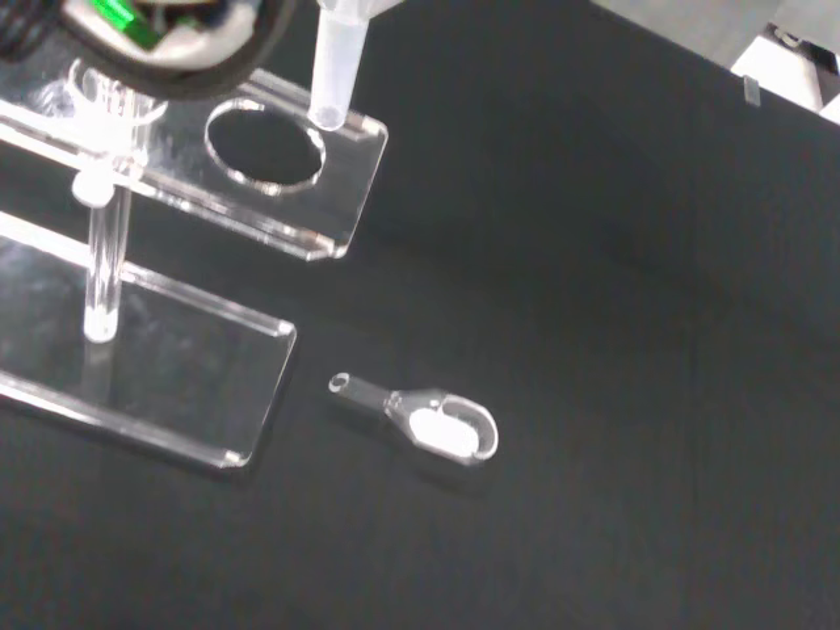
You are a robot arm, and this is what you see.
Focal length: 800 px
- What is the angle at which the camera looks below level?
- about 51 deg
